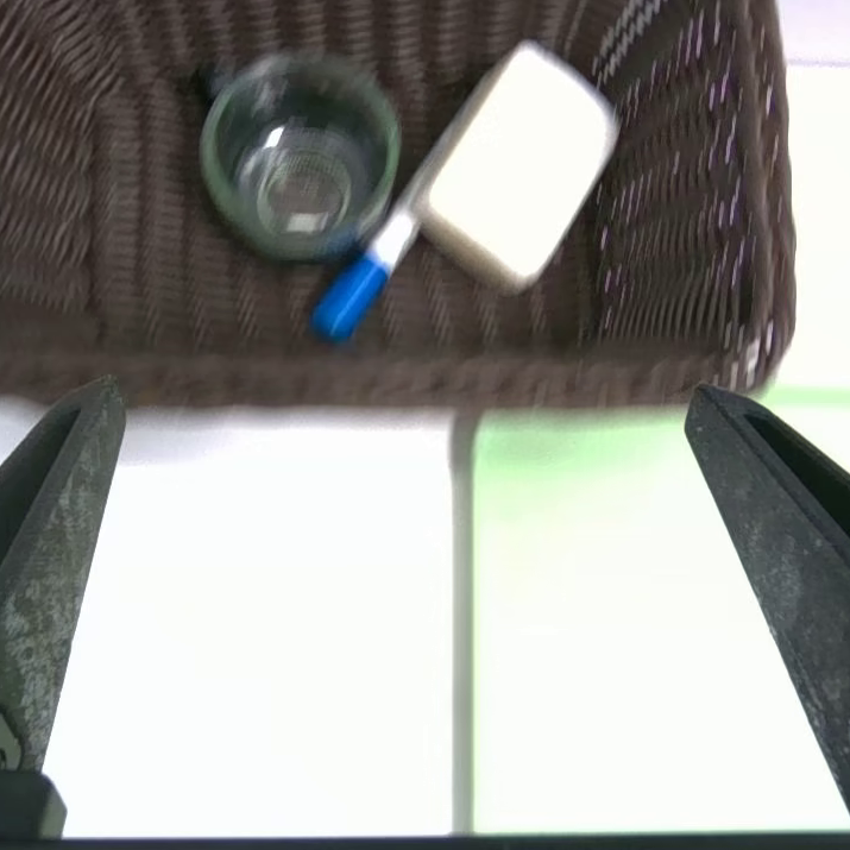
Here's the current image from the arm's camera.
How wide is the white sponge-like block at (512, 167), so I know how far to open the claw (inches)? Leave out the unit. 2.6
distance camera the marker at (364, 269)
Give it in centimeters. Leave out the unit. 33.2
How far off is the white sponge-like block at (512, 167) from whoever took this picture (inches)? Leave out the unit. 12.7
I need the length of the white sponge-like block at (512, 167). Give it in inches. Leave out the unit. 3.8
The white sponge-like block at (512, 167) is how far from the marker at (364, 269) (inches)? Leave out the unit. 3.0
